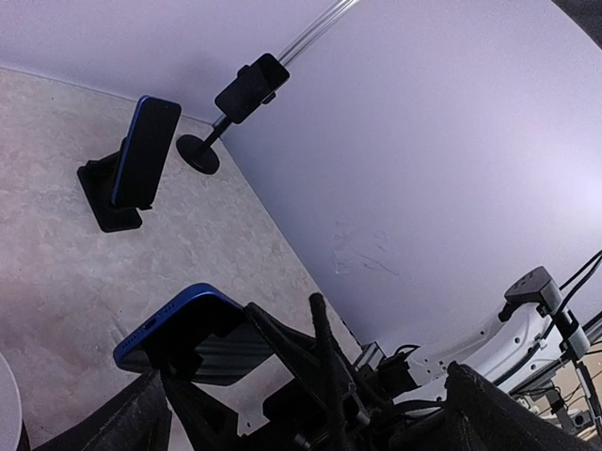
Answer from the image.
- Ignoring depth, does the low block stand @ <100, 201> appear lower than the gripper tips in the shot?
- No.
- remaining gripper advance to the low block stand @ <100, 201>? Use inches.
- About 12.2 inches.
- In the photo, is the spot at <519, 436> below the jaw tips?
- Yes.
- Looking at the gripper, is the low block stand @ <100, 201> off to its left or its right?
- Left.
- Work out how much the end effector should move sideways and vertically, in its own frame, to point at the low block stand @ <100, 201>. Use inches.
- 10.8 inches to the left; 2.2 inches down.
